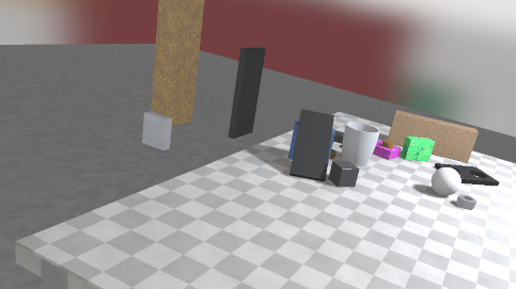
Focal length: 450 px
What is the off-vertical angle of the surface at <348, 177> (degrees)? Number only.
0

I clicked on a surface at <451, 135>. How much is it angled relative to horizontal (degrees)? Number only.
90

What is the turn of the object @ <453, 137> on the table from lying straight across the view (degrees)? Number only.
18

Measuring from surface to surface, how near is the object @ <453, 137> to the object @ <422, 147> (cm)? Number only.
5

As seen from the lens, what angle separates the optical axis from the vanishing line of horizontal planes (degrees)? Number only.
19

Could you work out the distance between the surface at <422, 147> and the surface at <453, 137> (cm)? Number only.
12

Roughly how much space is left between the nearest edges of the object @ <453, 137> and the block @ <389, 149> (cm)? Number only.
7

